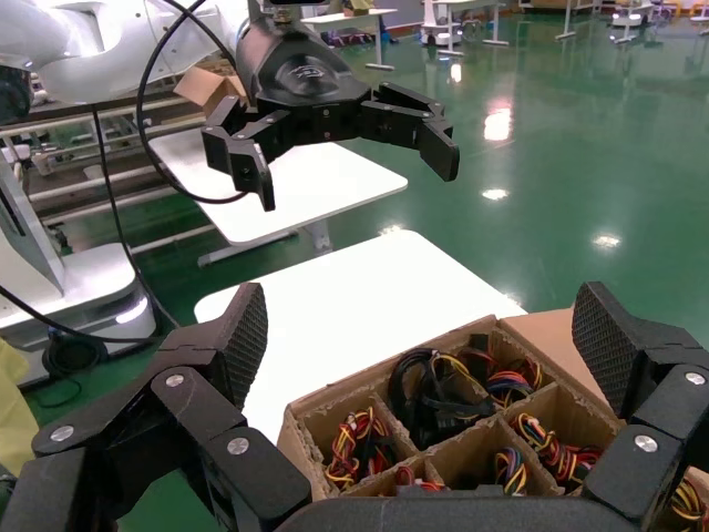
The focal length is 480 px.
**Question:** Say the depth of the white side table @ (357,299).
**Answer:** Approx. 1.041m.

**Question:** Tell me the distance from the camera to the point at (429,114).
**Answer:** Approx. 0.298m.

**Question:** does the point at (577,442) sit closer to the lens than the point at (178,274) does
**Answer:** Yep.

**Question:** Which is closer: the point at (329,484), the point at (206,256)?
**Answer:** The point at (329,484).

